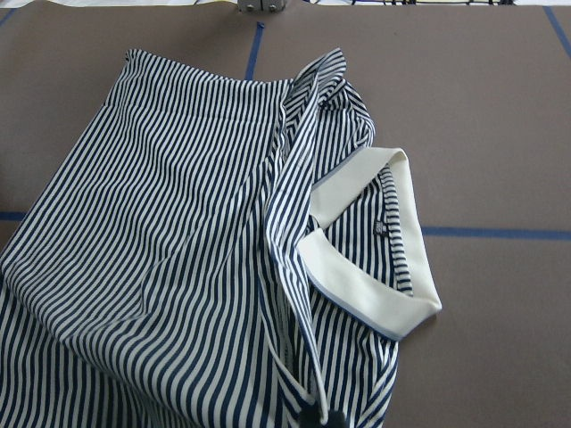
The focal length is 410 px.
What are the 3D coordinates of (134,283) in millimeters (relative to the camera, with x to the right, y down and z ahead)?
(-125, 58, 340)

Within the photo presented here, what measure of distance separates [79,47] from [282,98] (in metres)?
0.318

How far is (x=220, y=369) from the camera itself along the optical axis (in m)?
0.287

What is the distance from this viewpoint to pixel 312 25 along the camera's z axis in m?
0.577

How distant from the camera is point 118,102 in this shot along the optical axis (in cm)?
48.3

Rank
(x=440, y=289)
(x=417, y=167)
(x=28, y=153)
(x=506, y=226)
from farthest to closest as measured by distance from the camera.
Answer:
(x=28, y=153) → (x=417, y=167) → (x=506, y=226) → (x=440, y=289)

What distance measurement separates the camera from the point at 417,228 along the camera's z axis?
13.98 inches

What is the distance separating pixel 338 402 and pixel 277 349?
5.3 cm

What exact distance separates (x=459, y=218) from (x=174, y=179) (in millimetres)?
270

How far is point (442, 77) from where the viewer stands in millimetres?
495

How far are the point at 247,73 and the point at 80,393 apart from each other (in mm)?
391

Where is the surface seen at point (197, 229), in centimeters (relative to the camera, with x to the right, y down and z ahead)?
(-7.9, 1.5, 36.8)

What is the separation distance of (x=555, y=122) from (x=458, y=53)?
0.152 m

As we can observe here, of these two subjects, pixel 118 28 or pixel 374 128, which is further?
pixel 118 28

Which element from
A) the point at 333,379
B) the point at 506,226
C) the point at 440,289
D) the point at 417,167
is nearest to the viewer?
the point at 333,379

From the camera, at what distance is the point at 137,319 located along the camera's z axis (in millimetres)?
315

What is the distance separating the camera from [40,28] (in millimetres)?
608

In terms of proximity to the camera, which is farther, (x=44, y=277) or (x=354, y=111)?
(x=354, y=111)

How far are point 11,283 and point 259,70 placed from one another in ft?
1.167

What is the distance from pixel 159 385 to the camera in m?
0.274

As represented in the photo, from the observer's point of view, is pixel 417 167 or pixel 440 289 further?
pixel 417 167

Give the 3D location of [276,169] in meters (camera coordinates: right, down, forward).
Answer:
(-0.010, -0.041, 0.391)

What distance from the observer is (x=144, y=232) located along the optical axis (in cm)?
36.7
